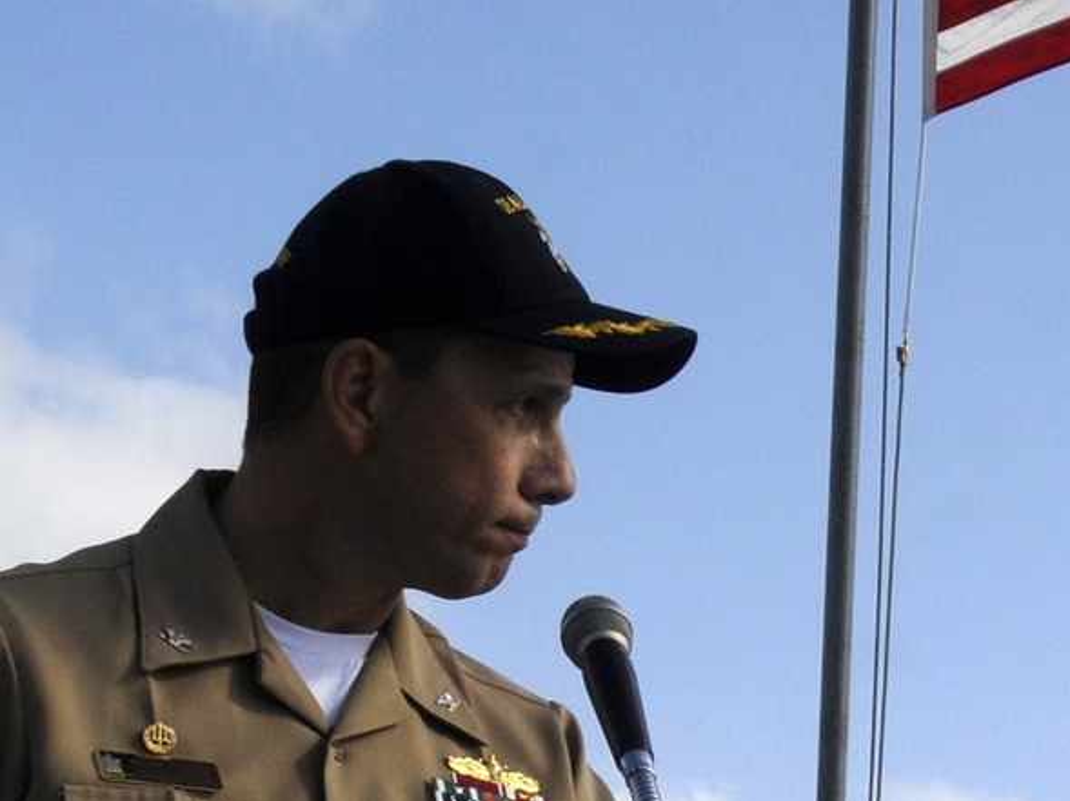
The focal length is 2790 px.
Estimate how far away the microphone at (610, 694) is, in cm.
315.2
